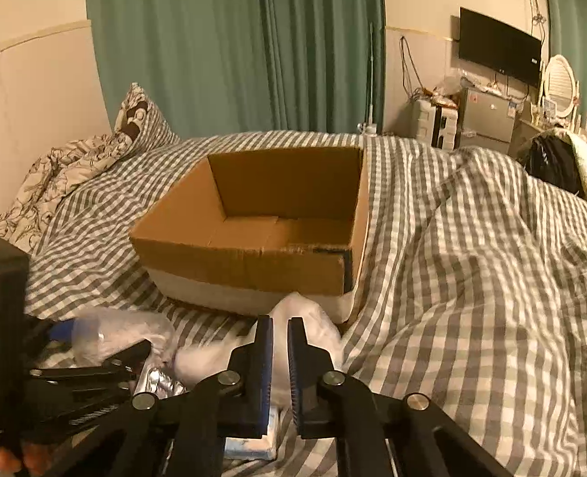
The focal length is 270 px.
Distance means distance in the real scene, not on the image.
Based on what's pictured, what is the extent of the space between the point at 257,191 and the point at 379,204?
0.602 ft

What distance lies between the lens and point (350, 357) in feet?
0.73

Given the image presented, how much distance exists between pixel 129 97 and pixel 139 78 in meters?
0.42

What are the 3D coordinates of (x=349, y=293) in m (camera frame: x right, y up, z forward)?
(0.046, -0.044, 0.219)

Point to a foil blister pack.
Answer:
(159, 384)

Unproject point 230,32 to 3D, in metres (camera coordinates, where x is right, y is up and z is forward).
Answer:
(-0.367, 1.299, 1.328)

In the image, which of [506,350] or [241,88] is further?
[241,88]

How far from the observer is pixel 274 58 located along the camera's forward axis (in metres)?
1.88

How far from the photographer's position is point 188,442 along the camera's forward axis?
5.0 centimetres

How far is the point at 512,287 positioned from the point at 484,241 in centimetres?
10.9

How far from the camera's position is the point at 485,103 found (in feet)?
4.31

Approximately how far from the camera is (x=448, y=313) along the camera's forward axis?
18.6cm

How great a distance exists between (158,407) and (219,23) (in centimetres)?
175.5

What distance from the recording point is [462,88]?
4.694ft

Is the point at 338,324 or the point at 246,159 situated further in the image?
the point at 246,159

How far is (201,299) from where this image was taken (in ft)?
0.87

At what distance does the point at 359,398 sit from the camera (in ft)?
0.23

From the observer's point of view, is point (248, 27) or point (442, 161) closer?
point (442, 161)
